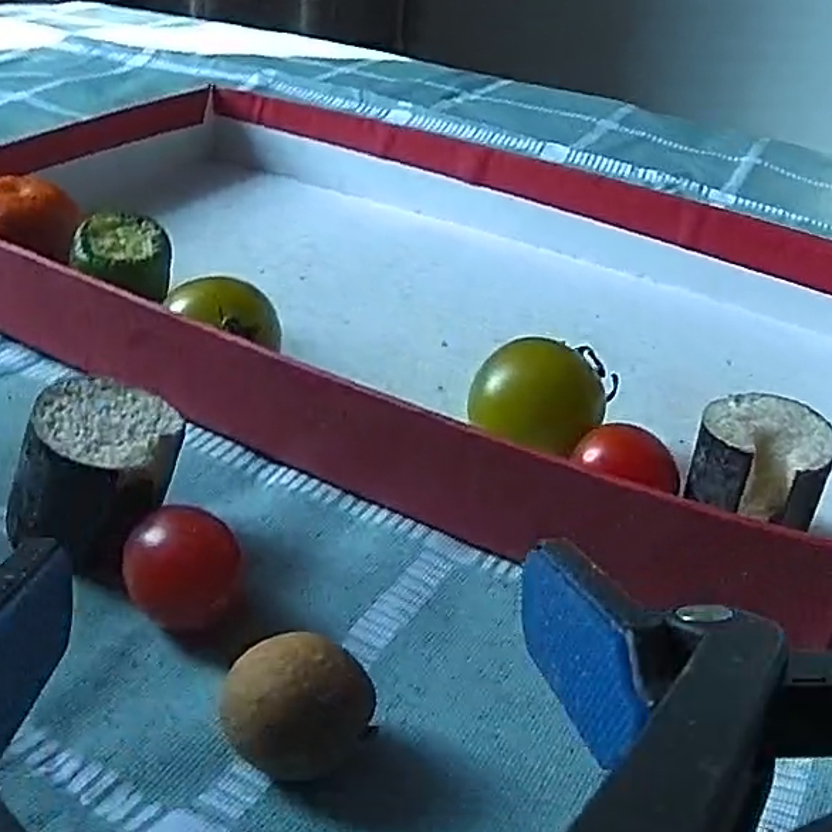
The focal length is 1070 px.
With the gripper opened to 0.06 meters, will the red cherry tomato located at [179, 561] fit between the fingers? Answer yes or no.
Yes.
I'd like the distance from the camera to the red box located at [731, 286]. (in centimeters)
36.9 centimeters.
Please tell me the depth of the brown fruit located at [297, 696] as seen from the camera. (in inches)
6.7 inches.
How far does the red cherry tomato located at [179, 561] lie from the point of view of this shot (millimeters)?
206 millimeters.
